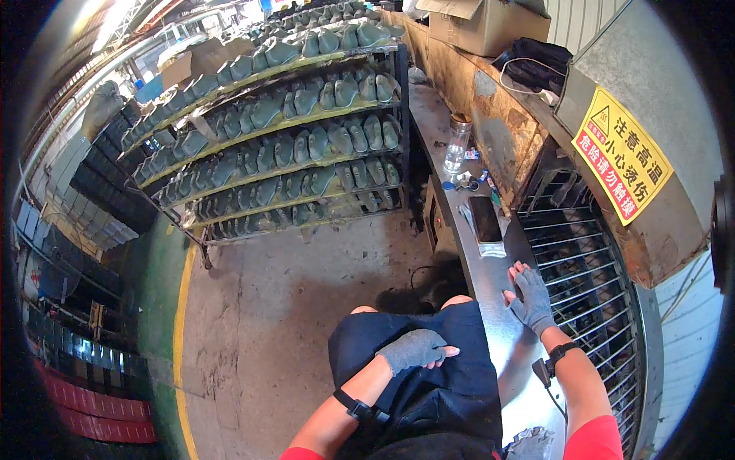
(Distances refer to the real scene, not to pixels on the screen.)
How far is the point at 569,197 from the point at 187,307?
2.199 m

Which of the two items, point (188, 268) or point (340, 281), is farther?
point (188, 268)

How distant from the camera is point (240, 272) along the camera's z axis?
4.481ft

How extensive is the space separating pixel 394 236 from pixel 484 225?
63.6 centimetres

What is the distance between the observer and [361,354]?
44.8 centimetres

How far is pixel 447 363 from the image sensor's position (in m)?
0.447

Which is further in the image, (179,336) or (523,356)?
(179,336)

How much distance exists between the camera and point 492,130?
639 mm

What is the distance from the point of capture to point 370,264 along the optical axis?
1332 millimetres

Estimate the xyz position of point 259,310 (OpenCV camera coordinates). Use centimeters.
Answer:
(-66.9, 45.0, 124.6)

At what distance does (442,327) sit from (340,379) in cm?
25.2

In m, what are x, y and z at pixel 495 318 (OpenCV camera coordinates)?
(0.307, 0.205, 0.499)

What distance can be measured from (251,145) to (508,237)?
1.250m

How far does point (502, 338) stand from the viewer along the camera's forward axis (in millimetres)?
472

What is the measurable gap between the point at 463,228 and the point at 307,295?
38.00 inches

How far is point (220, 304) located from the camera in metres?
1.272

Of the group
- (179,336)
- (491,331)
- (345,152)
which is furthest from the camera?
(179,336)

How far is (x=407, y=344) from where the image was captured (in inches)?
17.16

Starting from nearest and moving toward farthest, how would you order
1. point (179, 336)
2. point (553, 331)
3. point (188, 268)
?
point (553, 331) → point (179, 336) → point (188, 268)

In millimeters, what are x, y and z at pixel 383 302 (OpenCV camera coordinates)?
(64, 353, 1209)

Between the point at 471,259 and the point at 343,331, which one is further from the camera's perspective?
the point at 471,259

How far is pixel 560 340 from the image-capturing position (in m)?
0.340

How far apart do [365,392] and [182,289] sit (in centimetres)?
174.6
